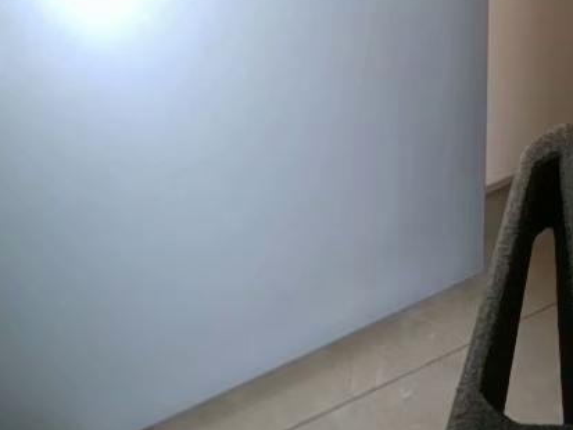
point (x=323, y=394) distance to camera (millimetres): 1159
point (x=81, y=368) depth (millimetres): 1030
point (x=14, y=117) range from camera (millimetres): 807
